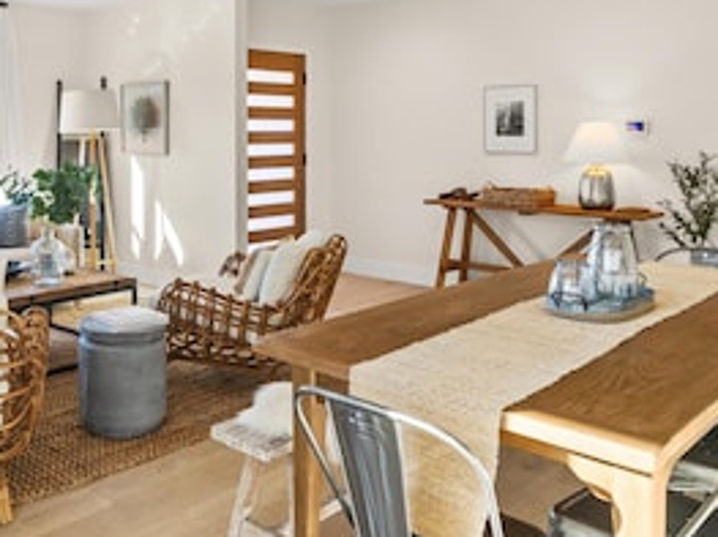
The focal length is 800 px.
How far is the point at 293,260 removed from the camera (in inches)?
157

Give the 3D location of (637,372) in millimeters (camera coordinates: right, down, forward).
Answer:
(618, 224, 2060)

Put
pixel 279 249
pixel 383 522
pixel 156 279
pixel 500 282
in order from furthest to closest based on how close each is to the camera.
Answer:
pixel 156 279
pixel 279 249
pixel 500 282
pixel 383 522

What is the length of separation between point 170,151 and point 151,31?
3.38 ft

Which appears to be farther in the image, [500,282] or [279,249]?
[279,249]

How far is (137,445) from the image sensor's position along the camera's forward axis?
342 cm

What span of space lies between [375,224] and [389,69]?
1411mm

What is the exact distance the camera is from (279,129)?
23.1 ft

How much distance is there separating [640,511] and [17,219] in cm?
522

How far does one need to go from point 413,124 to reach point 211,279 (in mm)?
2291

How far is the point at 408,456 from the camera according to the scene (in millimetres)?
1841

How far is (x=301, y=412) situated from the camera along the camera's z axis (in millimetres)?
1948

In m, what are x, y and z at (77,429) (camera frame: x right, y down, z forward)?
(-1.27, 0.72, 3.54)

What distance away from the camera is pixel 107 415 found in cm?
344

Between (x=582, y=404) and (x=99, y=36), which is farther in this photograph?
(x=99, y=36)

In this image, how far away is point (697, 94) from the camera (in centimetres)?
569

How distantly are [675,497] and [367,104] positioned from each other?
5583 millimetres

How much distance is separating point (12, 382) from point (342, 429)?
1564mm

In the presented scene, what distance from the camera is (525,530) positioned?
6.57ft

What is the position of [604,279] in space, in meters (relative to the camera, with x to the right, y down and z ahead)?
(0.70, 0.01, 2.59)

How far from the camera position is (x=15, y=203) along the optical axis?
596 cm

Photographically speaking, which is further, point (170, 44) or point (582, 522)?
point (170, 44)

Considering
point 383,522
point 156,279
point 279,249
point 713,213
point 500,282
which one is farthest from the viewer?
point 156,279
